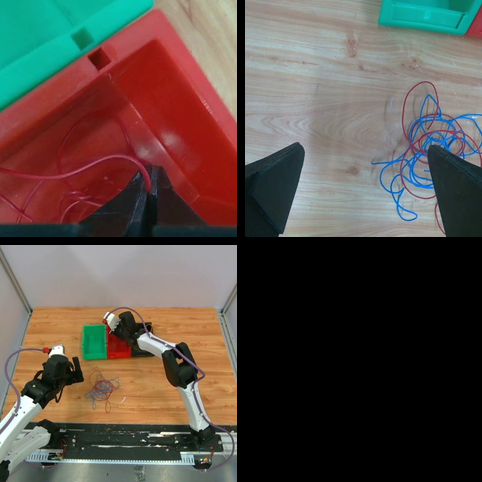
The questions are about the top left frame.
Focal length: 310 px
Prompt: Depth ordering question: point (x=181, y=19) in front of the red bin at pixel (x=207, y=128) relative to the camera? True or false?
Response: False.

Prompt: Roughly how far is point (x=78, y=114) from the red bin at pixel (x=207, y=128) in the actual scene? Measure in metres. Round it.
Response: 0.08 m.

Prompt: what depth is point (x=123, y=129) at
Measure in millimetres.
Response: 197 mm.

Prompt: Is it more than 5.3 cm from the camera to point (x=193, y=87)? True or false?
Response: True.

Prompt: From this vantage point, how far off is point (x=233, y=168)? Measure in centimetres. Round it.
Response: 14 cm.

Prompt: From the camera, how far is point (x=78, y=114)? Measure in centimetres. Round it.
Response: 19 cm.

